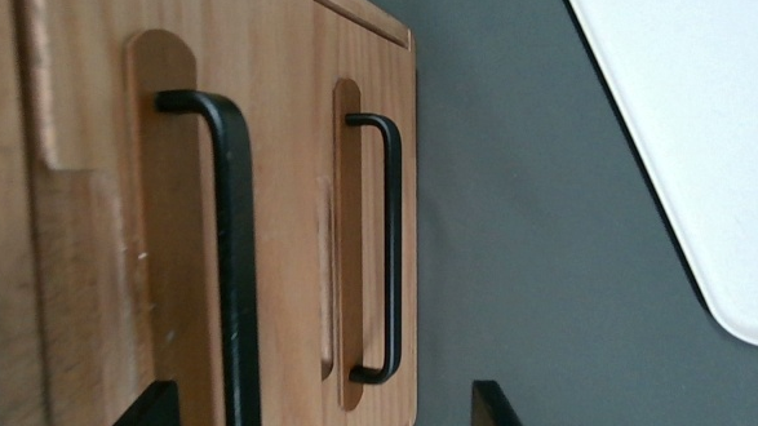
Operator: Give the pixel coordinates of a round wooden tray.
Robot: I can't answer that: there isn't a round wooden tray in the photo.
